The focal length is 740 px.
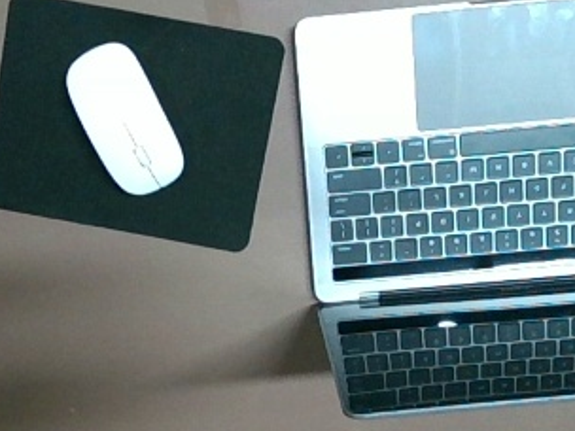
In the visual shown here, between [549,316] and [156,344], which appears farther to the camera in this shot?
[156,344]

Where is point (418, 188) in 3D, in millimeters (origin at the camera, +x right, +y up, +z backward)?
(96, 20, -556)

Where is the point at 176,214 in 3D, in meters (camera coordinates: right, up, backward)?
(-0.085, 0.000, -0.556)

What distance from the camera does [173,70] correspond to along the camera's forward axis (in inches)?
21.40

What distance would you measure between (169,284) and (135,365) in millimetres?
72

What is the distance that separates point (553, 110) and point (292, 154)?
191 mm

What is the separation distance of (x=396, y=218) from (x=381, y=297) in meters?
0.062

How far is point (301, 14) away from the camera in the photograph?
544 millimetres

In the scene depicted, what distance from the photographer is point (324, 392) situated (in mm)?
578

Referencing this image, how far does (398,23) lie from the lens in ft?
1.776

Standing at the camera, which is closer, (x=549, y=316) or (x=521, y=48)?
(x=549, y=316)

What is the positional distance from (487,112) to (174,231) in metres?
0.247

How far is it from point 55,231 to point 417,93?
29.0cm

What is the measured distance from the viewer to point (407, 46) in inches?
21.39

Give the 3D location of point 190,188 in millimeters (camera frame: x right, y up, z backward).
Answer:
(-74, 20, -554)

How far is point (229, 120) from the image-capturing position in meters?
0.550

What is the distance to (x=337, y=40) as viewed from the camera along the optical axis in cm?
54.1

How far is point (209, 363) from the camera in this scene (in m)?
0.571

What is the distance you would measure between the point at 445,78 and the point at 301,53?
0.105 m

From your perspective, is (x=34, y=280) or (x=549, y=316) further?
(x=34, y=280)

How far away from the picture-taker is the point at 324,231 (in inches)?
21.96
